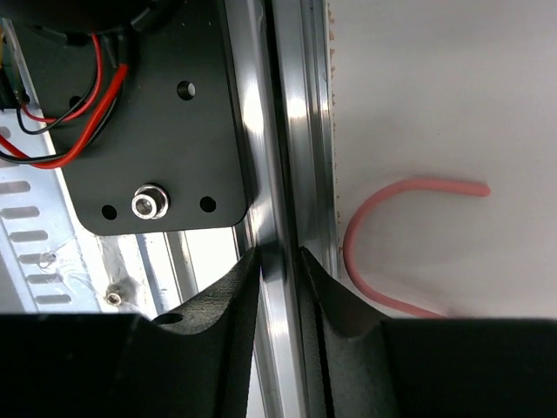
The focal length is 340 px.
The distance between the lens and the spot at x=491, y=192 is 120 mm.
Of the spot at x=46, y=241 and the spot at x=114, y=14, the lower depth value goes to the spot at x=114, y=14.
In this image, the depth of the spot at x=240, y=121 is roughly 117 mm.
